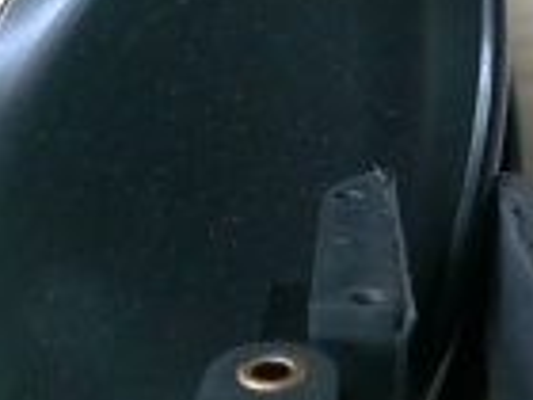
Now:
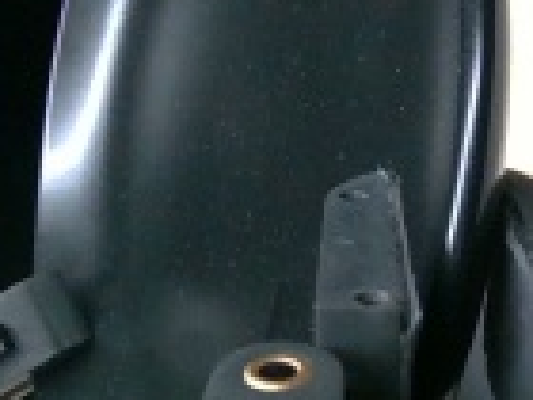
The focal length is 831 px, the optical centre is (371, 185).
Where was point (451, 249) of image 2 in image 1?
on the gripper
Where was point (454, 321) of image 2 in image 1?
on the gripper
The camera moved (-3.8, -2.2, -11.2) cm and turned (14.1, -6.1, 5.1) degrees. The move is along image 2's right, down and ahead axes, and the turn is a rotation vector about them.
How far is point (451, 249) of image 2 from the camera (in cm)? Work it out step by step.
Match in image 1: it moves with the camera, so can't triangulate
Depth ~ 8.9 cm
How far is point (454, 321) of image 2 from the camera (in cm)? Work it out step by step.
Match in image 1: it moves with the camera, so can't triangulate
Depth ~ 8.9 cm
